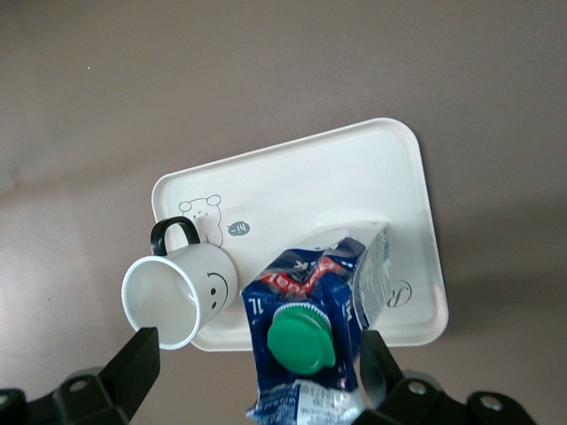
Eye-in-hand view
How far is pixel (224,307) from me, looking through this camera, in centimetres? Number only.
38.1

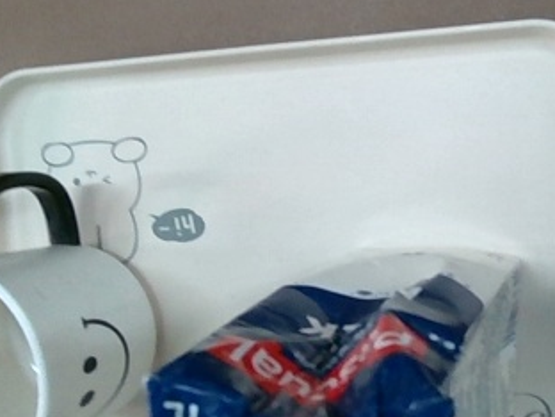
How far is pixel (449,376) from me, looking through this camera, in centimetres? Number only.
13.5

